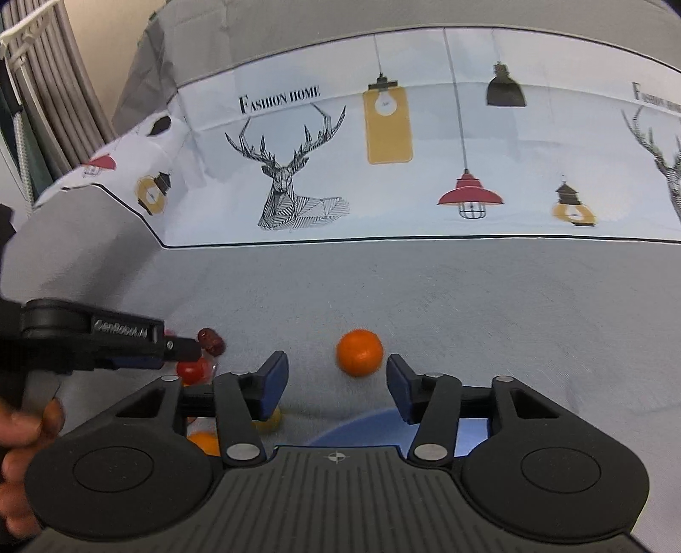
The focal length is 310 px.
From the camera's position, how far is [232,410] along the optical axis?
0.07m

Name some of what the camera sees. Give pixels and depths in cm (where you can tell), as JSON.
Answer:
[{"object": "yellow fruit", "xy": [270, 419]}, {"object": "tomato", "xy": [192, 370], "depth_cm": 25.0}, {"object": "printed white cloth band", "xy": [426, 170]}, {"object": "lone orange", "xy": [360, 352], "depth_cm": 23.6}, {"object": "blue plate", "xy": [383, 430], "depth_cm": 18.6}]

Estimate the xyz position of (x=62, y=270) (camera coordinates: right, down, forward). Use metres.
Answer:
(-0.314, -0.017, 0.266)

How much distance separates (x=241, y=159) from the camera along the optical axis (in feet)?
1.53

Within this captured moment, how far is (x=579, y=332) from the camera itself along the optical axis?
0.695ft

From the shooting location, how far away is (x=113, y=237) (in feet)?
1.10

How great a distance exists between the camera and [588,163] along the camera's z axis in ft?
1.01

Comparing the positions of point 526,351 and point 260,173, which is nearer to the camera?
point 526,351

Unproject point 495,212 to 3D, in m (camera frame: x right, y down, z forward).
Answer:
(0.186, -0.085, 0.336)

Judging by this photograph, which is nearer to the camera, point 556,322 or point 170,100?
point 556,322

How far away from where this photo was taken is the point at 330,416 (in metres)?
0.22

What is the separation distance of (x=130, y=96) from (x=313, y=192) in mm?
522

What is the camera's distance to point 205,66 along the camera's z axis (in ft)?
1.30

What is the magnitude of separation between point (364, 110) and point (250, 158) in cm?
19.1

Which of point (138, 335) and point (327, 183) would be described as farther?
point (327, 183)

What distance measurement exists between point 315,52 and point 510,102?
0.28 meters

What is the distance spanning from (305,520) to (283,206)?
41.9cm

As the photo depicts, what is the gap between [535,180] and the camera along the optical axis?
33.5cm
